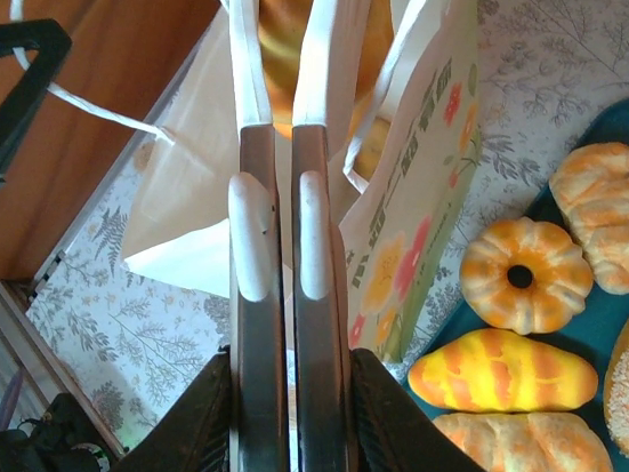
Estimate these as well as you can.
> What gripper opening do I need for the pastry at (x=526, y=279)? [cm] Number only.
8.5
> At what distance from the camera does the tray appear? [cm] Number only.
32.9
